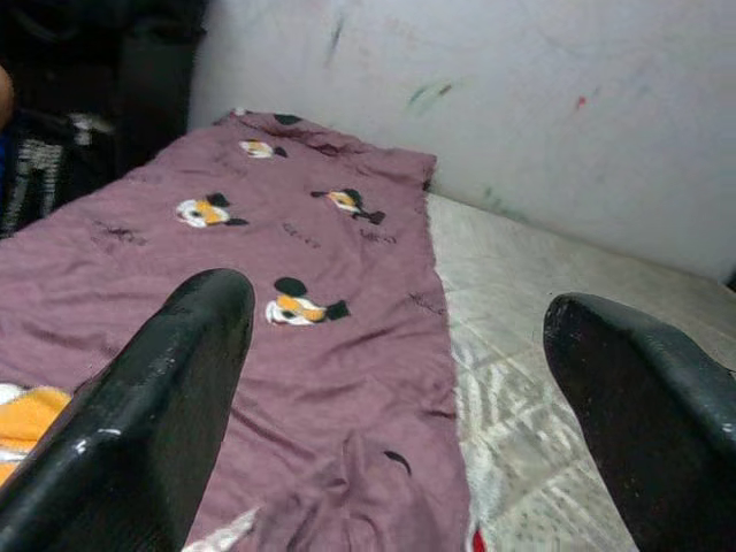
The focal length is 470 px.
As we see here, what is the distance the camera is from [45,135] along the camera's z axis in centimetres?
110.4

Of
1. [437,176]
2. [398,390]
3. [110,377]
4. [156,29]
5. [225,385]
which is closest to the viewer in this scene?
[110,377]

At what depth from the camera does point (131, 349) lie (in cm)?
6.7

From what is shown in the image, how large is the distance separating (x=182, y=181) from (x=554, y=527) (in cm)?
87.4

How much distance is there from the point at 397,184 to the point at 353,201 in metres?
0.212

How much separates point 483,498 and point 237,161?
0.911 m

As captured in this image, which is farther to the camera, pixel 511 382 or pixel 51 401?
pixel 511 382

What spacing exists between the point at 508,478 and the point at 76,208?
779 millimetres

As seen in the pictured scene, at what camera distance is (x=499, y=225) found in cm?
135.5

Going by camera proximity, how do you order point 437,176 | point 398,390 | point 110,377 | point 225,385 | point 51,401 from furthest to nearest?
point 437,176 → point 398,390 → point 51,401 → point 225,385 → point 110,377

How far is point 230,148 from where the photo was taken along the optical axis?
3.843 ft

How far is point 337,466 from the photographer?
17.50 inches

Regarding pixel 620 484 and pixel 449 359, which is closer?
pixel 620 484

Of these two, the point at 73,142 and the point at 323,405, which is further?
the point at 73,142

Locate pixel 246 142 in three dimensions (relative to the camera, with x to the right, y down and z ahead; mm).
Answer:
(-326, -346, 1233)

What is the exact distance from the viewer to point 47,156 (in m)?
1.126

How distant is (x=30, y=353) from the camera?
50.2cm

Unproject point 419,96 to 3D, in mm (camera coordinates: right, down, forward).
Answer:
(139, -509, 1343)

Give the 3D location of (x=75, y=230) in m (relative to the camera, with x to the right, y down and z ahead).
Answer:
(-0.458, -0.067, 0.726)

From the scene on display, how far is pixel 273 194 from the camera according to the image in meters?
1.031

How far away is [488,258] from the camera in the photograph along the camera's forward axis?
1.129 m

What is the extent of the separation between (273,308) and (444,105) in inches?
36.09

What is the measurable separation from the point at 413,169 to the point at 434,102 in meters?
0.210
